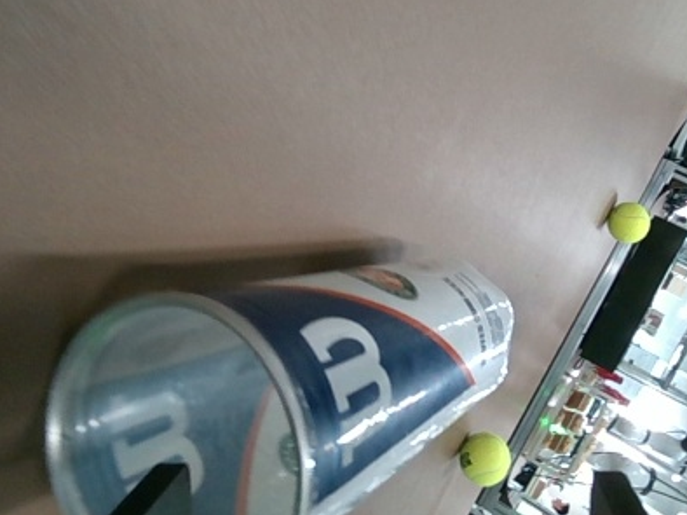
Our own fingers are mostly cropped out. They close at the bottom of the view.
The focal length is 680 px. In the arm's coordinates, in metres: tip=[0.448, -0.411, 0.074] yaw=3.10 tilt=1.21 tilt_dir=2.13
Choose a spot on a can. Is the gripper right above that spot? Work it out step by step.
Can: pixel (295, 391)
Spot straight below the gripper: (333, 468)
Offset right in the image ≈ 0.005 m, ignoring height (the point only appears left of the landing spot because of the viewpoint)
Offset up in the image ≈ 0.022 m
Image right, in the arm's axes = (cos(yaw), sin(yaw)) = (cos(3.10), sin(3.10)) = (-0.999, 0.042)
Image up, in the arm's axes = (-sin(yaw), cos(yaw)) = (-0.042, -0.999)
Move = offset right × image right + offset up × image up = 0.005 × (-0.999, 0.042) + 0.022 × (-0.042, -0.999) = (-0.006, -0.022) m
New position = tip + move = (0.448, -0.411) + (-0.006, -0.022) = (0.442, -0.433) m
Distance to move = √((-0.006)² + (-0.022)²) = 0.023 m
Lined up (within 0.02 m)? 0.023 ≥ 0.02, so no
